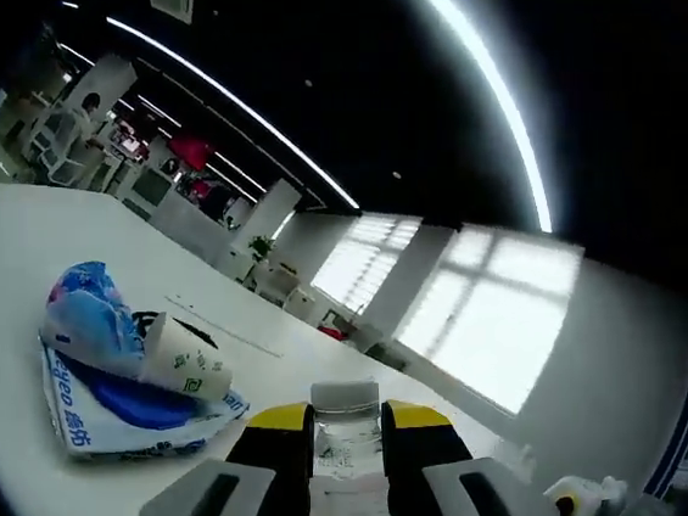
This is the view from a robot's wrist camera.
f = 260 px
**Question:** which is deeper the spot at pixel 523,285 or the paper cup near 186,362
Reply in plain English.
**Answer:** I think the spot at pixel 523,285.

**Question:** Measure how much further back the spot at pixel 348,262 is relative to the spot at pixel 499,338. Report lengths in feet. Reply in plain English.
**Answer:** 8.2 ft farther.

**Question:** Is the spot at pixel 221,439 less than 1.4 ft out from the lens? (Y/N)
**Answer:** Y

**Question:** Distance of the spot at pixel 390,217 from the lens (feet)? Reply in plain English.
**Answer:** Maybe 15.0 ft.

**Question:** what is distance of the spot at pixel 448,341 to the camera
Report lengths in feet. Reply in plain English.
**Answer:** 7.9 ft, roughly.

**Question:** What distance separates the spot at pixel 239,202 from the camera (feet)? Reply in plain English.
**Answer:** It's roughly 17.9 ft from the lens.

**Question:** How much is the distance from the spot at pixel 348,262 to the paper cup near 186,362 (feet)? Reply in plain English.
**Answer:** Straight line: 14.4 ft.

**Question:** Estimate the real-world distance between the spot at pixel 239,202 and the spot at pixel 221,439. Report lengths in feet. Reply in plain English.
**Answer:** Looks like 19.4 ft.

